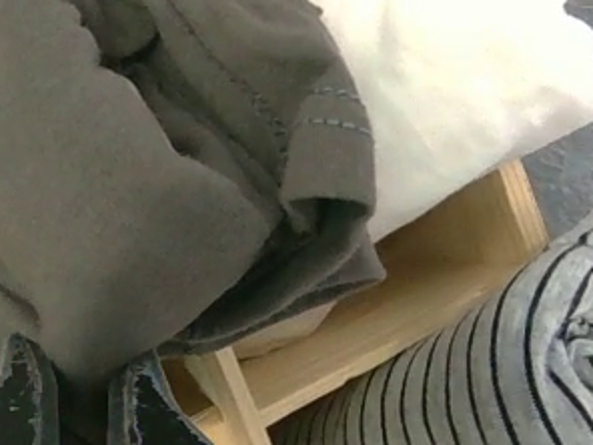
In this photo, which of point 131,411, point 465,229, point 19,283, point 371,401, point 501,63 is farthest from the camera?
point 465,229

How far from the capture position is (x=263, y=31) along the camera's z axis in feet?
0.457

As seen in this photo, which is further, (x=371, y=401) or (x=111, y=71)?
(x=371, y=401)

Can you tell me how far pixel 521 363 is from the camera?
0.568 ft

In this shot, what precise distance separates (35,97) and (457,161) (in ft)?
0.248

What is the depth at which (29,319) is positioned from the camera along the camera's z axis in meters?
0.126

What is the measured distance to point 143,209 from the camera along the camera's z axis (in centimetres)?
11.9

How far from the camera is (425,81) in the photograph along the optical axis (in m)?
0.157

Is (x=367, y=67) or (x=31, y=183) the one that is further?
(x=367, y=67)

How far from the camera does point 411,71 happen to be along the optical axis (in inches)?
6.18

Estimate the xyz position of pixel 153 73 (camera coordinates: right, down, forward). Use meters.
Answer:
(-0.024, -0.024, 0.141)

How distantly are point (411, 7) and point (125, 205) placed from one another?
0.065m

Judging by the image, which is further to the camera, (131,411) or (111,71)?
(111,71)

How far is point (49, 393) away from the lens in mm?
107

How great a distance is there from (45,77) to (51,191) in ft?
0.058

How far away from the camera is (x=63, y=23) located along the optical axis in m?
0.129

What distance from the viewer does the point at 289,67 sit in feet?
0.446

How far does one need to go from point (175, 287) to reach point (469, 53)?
0.067 metres

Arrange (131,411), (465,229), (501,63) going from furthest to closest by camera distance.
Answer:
(465,229) > (501,63) > (131,411)

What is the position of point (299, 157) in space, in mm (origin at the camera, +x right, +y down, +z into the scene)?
(0, -9, 130)

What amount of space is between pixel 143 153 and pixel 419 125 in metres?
0.058

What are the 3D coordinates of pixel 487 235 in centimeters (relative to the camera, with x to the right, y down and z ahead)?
(4.3, 0.3, 21.7)

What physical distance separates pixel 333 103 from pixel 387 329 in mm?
90
